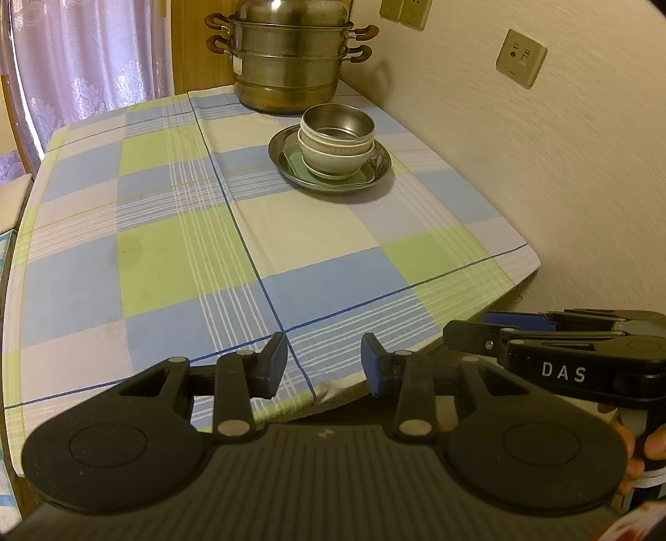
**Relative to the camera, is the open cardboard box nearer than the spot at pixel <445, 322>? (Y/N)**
can't see any open cardboard box

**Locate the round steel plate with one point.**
<381, 167>

